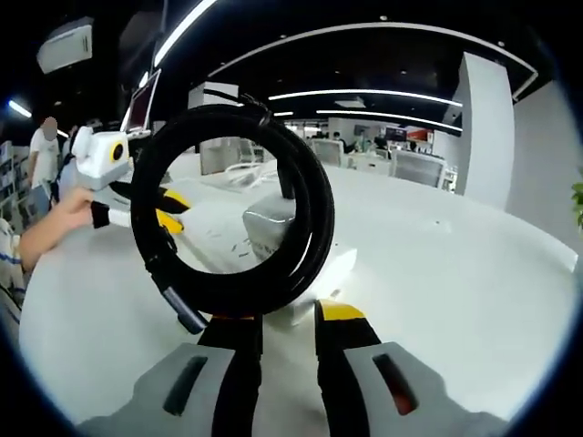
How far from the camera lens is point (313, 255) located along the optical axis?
0.295 feet

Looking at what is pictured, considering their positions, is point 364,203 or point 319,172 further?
point 364,203

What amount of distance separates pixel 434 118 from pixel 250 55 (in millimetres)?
4578

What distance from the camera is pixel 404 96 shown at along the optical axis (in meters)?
3.246

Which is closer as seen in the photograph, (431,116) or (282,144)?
(282,144)

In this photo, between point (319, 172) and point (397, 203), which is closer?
point (319, 172)

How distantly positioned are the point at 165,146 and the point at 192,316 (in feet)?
0.268

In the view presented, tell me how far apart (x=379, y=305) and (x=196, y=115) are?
0.186m

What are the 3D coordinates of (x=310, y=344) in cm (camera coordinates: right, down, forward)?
(1.4, 8.8, 11.2)

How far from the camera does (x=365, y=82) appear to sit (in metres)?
3.298

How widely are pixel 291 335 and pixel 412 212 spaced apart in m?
0.364

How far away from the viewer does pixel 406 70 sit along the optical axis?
91.72 inches

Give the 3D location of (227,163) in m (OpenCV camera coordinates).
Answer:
(-1.283, -1.094, 3.672)

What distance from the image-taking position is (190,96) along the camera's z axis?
153.51 inches

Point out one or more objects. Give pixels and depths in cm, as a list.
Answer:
- charger (271, 223): 11.3 cm

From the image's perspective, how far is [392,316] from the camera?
5.05 inches

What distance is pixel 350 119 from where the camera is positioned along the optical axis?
4524 mm

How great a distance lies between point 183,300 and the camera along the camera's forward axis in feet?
0.235
